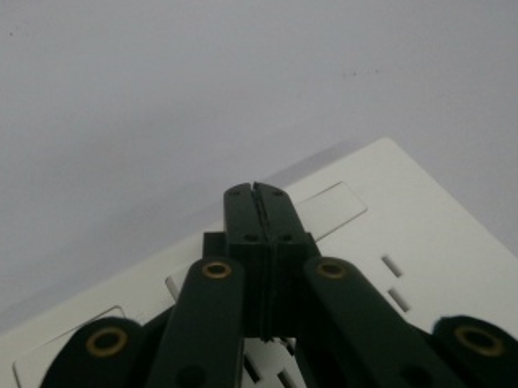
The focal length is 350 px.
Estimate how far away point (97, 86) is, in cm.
18.0
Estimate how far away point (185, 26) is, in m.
0.211
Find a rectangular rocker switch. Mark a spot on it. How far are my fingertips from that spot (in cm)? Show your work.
Where the fingertips would meet: pixel (247, 217), depth ≈ 11.4 cm
Rectangular rocker switch: pixel (327, 210), depth ≈ 12.2 cm
Forward = object depth − fingertip depth = 12.2 − 11.4 = 0.8 cm
Right of the fingertips ≈ 2.9 cm
Down from the fingertips ≈ -0.2 cm
Straight-line distance = √(forward² + right² + down²) = √(0.8² + 2.9² + (-0.2)²) = 3.0 cm
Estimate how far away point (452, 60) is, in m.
0.216
